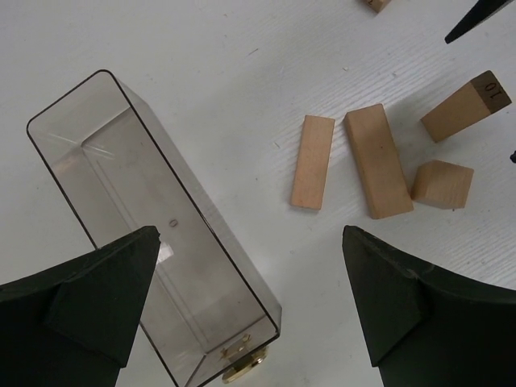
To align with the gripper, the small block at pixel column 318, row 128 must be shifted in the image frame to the left.
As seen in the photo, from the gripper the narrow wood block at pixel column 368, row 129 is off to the right.
